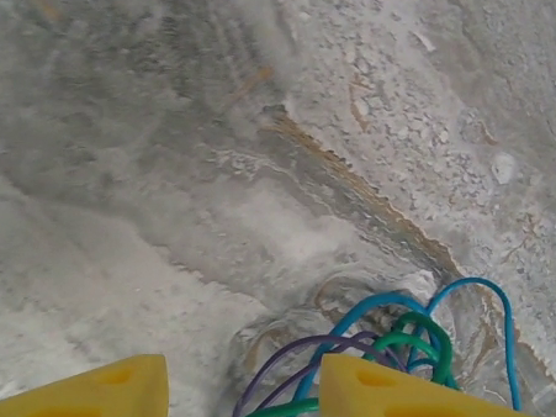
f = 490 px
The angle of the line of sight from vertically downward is 28°.
